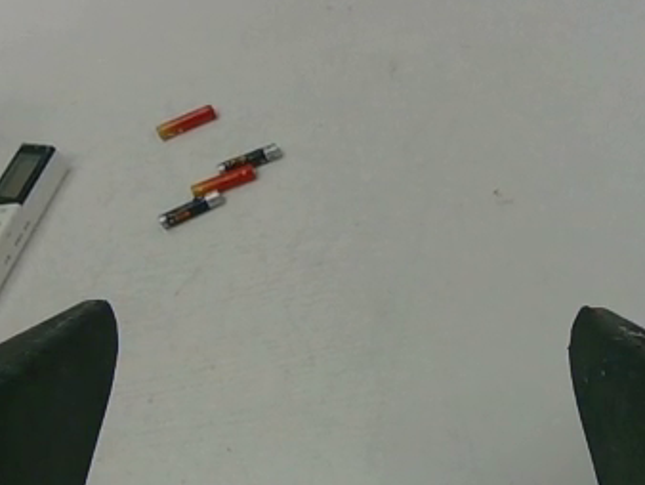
Seen from the camera, the surface at [191, 186] lies at a depth of 20.1 inches.
The z-distance from the camera to the surface at [29, 312] is 19.0 inches.
From the viewpoint of this photo, the surface at [224, 161] is 20.4 inches away.
The distance of the surface at [29, 312] from the surface at [449, 54] is about 13.0 inches.
The distance separating the surface at [115, 231] and the surface at [191, 186] is roughly 2.3 inches.
The nearer to the camera, of the surface at [373, 453] and the surface at [449, 54], is the surface at [373, 453].
The surface at [21, 379] appears at a camera distance of 4.3 inches.
